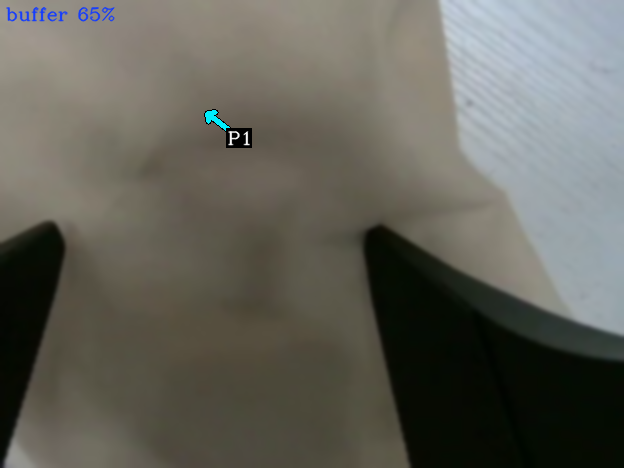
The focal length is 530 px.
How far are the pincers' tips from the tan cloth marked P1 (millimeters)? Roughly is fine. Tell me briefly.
About 34 millimeters.
